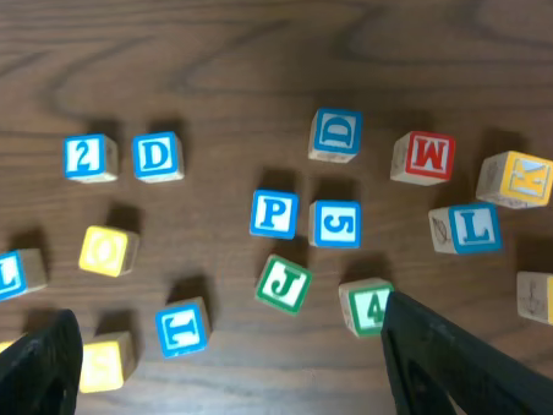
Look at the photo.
(1) To push the green-edged cube near (285, 282) toward the gripper, which side of it should your hand go on, right or left, as seen from the camera?
Solution: right
(2) Measuring each object's horizontal distance from the right edge of the image, which is farther, the red-faced cube near (423, 151) or the green-edged cube near (285, 282)?
Solution: the green-edged cube
(3) Someone told to hand over the left one of the red-faced cube near (423, 151) and the block near (515, 174), as seen in this photo, gives the red-faced cube near (423, 151). Was that wrong?
Solution: no
(4) With y pointing up, when moving the mouse from the green-edged cube near (285, 282) to the block near (515, 174), is the vertical offset positive or negative?
Solution: positive
